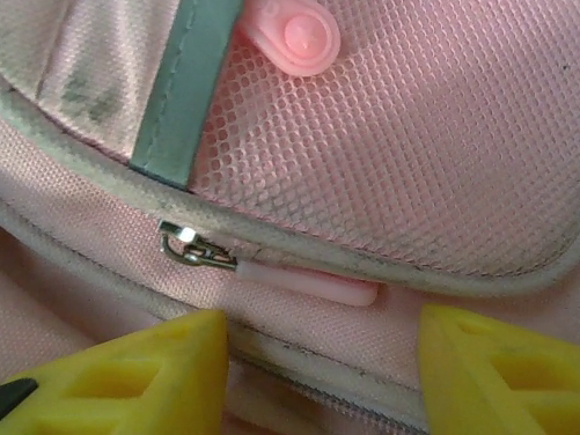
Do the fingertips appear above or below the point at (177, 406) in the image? above
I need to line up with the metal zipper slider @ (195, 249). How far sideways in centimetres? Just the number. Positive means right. -2.4
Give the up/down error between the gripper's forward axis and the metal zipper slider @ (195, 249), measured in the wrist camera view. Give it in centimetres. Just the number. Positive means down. -1.9
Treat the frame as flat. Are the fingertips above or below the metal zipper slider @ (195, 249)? below
